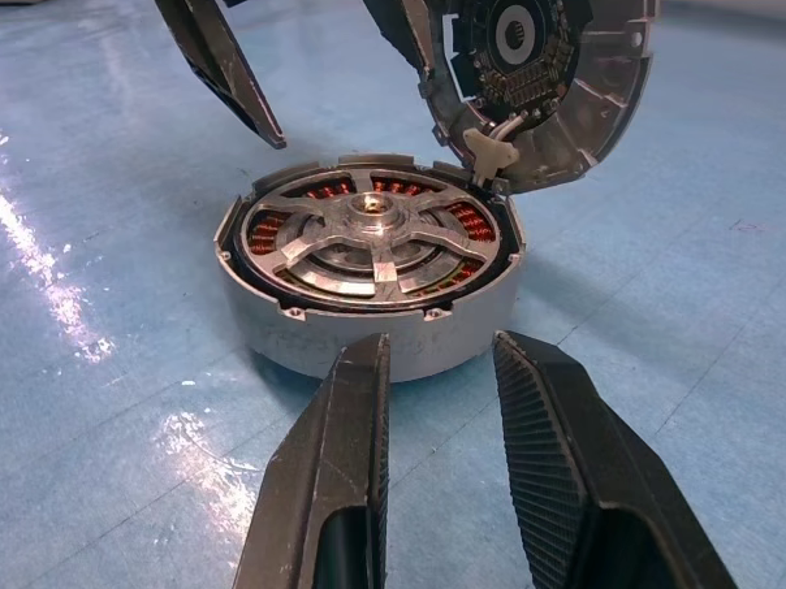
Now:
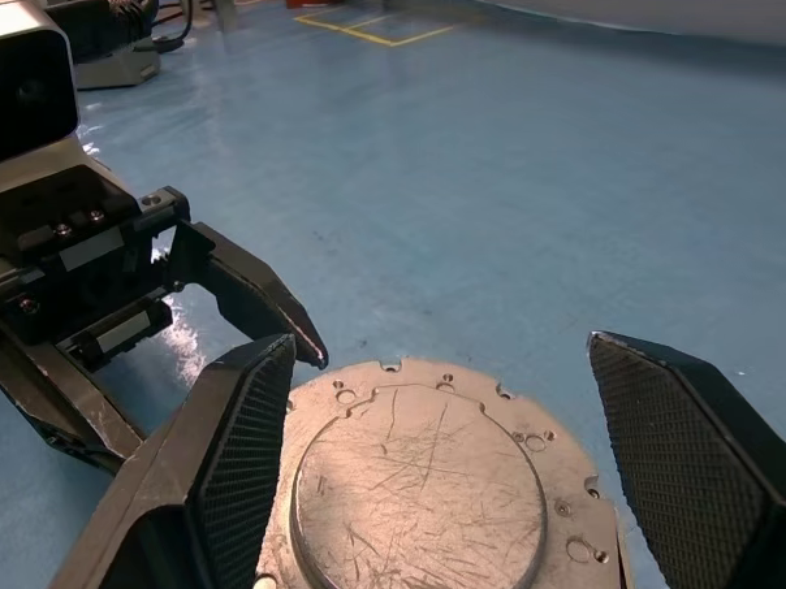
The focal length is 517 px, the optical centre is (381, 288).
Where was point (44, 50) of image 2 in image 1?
out of view
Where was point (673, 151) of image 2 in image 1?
hidden
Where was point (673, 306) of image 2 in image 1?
hidden
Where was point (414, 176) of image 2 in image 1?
[330, 69]
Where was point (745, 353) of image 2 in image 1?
[593, 161]
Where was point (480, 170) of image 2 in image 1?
[388, 66]
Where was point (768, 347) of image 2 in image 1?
[609, 158]
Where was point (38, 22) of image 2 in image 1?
out of view
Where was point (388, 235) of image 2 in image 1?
[311, 105]
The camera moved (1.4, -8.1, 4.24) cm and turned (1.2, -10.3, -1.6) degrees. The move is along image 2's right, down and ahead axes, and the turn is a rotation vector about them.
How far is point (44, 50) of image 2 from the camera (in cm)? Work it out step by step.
Match in image 1: out of view, so can't triangulate
Depth by eye: about 12.5 cm
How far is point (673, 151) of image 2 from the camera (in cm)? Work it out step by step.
Match in image 1: hidden, so can't triangulate
Depth by eye: about 34.3 cm
